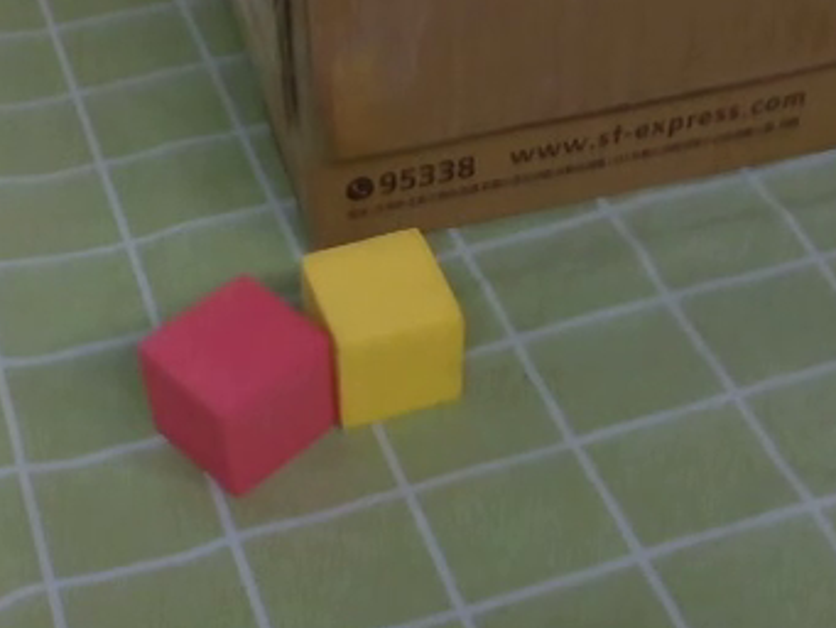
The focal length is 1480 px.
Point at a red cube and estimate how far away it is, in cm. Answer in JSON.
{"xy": [239, 371], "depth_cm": 38.4}
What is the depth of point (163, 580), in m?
0.39
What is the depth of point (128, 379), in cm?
43.3
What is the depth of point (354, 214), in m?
0.45
